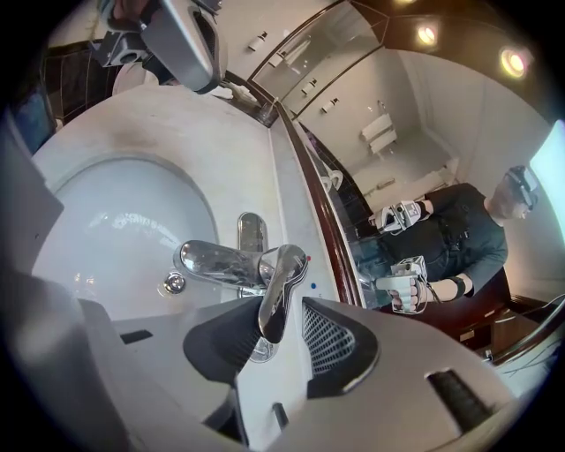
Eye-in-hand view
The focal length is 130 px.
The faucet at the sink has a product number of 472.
Prompt: Identify whichever of the drain at column 174, row 282 and the spout at column 217, row 262 lies farther from the camera.
Response: the drain

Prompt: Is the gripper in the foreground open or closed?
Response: The gripper is partly open, with its two fingers apart on either side of the faucet handle.

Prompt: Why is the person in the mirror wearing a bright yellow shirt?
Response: The shirt of the person in the mirror is dark, not bright yellow.

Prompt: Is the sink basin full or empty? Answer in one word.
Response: Empty

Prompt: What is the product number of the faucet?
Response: Product number 472

Prompt: What's the 3D distance point column 267, row 169 to the spout at column 217, row 262?
Response: 38.5 cm

Prompt: Estimate how far from the lens point column 280, row 233 is.
Response: 32.2 cm

Prompt: Compute the depth of point column 304, row 151 in camera coordinates.
Response: 35.4 cm

